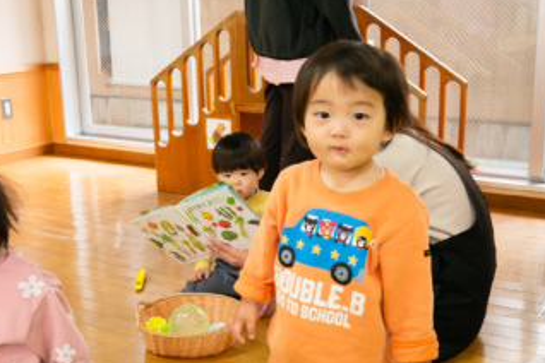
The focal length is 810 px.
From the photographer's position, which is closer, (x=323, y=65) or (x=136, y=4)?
(x=323, y=65)

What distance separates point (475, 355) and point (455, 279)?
0.25 metres

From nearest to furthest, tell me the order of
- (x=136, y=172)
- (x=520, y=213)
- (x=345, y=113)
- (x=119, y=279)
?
1. (x=345, y=113)
2. (x=119, y=279)
3. (x=520, y=213)
4. (x=136, y=172)

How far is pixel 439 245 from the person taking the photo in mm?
2175

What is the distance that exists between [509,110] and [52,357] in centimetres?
317

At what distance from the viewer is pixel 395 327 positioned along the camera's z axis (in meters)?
1.25

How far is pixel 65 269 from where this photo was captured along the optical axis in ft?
10.2

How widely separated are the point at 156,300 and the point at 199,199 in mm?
375

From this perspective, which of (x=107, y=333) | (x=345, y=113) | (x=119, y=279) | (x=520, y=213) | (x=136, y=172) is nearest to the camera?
(x=345, y=113)

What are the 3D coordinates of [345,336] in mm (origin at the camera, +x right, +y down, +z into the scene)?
(113, 242, 1244)

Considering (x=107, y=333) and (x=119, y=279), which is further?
(x=119, y=279)

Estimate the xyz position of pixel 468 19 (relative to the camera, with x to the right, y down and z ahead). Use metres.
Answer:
(0.95, -0.78, 3.99)

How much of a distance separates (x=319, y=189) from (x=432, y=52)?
3.00 m

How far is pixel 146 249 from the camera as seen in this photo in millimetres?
3370

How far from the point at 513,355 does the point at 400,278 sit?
3.95 feet

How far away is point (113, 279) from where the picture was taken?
3.00m

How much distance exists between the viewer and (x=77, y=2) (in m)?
5.38

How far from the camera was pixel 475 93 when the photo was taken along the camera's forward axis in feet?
13.4

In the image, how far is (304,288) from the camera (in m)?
1.27

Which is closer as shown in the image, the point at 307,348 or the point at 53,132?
the point at 307,348

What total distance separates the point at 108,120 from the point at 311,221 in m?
4.45

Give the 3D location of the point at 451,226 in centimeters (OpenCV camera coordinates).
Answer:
(47, 12, 215)

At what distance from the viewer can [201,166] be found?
14.2 ft
